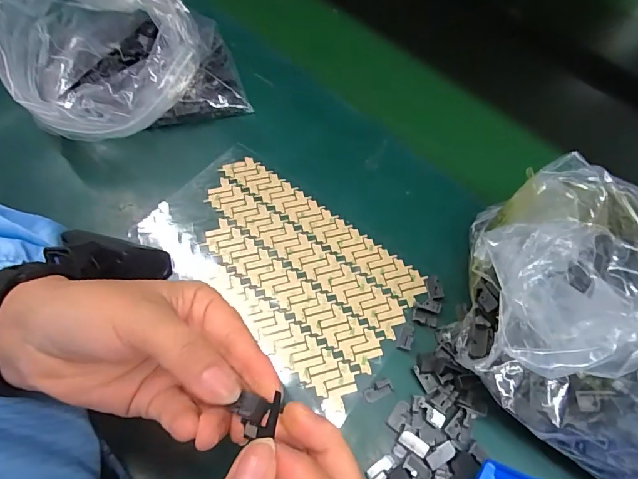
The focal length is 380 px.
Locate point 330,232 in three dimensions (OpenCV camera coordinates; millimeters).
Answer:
(12, -7, 358)

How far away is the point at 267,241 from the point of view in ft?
1.170

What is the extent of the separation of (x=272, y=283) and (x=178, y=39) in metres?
0.251

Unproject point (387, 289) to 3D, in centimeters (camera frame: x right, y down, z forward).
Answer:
(6.0, 4.3, 32.9)

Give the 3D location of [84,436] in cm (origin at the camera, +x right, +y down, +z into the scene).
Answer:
(-13.5, 11.4, 24.0)

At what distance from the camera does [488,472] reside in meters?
0.229

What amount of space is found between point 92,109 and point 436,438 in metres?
0.424

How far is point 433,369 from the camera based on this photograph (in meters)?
0.289

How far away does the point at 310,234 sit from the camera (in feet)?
1.177

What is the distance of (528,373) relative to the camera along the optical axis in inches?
8.64

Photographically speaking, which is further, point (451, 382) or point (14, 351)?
point (451, 382)

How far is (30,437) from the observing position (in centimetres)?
21.5

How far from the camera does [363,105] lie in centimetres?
45.0

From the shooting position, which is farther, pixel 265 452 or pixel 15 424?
pixel 15 424

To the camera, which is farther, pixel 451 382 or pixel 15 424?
pixel 451 382

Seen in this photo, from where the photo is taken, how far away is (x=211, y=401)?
17.0 centimetres

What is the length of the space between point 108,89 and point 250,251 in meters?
0.210

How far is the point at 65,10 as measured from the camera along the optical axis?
42.9 centimetres

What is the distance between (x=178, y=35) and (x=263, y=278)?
0.245 metres

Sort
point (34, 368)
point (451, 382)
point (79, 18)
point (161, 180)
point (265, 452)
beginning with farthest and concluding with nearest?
point (79, 18)
point (161, 180)
point (451, 382)
point (34, 368)
point (265, 452)

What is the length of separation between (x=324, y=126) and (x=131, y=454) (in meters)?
0.341

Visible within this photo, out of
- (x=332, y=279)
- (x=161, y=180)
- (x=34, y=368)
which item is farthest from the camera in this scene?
(x=161, y=180)

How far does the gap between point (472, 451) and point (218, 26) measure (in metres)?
0.515
